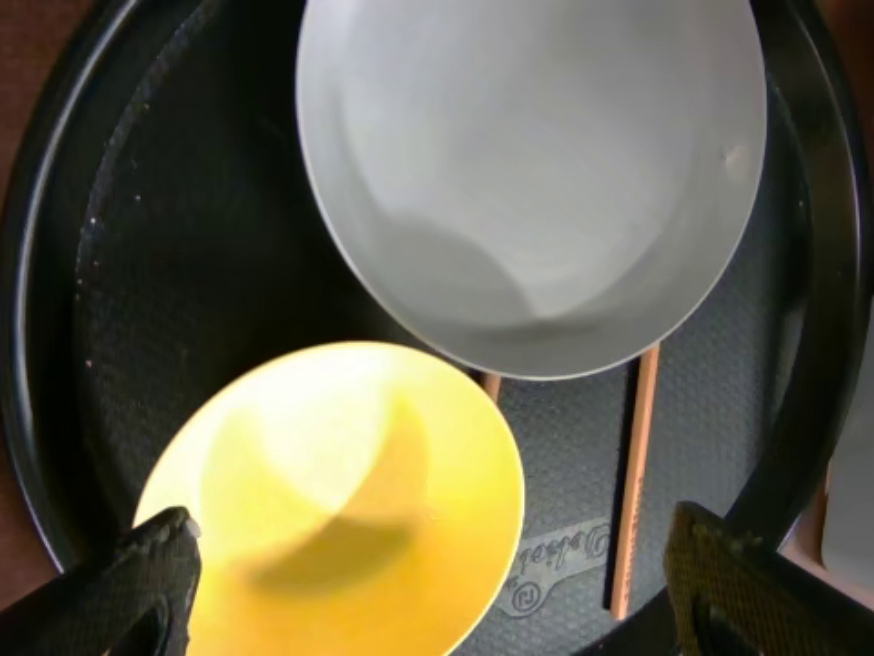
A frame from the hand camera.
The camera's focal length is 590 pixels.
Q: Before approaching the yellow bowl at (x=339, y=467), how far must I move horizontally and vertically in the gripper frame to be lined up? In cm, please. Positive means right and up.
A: [-3.5, -6.8]
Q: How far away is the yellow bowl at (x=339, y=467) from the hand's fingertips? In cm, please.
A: 12.8
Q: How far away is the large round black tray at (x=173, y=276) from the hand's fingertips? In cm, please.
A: 13.9
